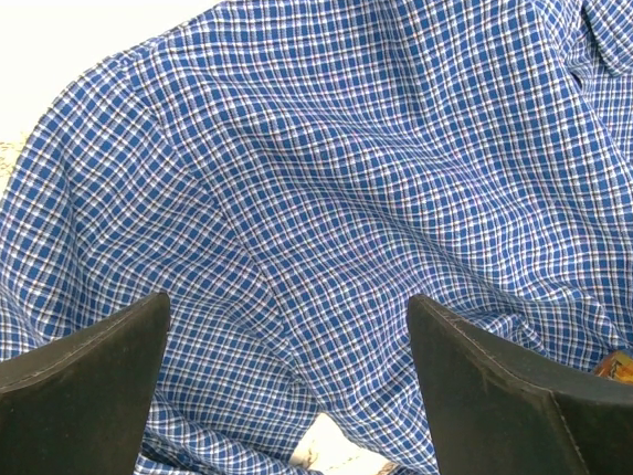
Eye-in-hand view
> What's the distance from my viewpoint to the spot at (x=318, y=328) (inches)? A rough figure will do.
~8 inches.
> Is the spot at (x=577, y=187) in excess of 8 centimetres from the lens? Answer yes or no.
Yes.
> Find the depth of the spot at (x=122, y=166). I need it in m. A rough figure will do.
~0.19 metres.
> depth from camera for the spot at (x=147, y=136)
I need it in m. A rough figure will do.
~0.18 metres.
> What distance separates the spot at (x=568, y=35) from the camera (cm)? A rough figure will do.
~21 centimetres.
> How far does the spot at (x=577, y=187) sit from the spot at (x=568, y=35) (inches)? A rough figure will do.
~3 inches.
